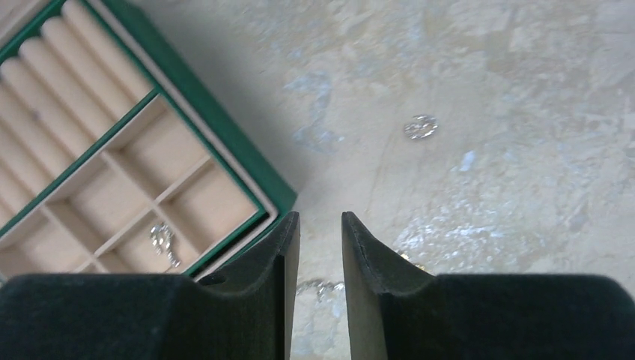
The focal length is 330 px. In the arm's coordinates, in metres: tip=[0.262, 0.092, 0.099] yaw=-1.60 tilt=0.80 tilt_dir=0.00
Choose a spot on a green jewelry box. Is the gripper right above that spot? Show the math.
Green jewelry box: at (144, 191)
Where the gripper would land: (324, 194)
Error right in the picture ≈ -0.101 m
Error up in the picture ≈ 0.009 m
Picture right, in the arm's axes = (cos(yaw), sin(yaw)) = (cos(-1.60), sin(-1.60)) = (-0.029, -1.000)
Picture up, in the arm's axes = (-sin(yaw), cos(yaw)) = (1.000, -0.029)
Move = error right × picture right + error up × picture up = -0.101 × (-0.029, -1.000) + 0.009 × (1.000, -0.029) = (0.012, 0.101) m
Target = tip + move = (0.262, 0.092) + (0.012, 0.101) = (0.274, 0.193) m
Distance to move = √(0.012² + 0.101²) = 0.102 m
Lined up (within 0.02 m)? 0.102 ≥ 0.02, so no
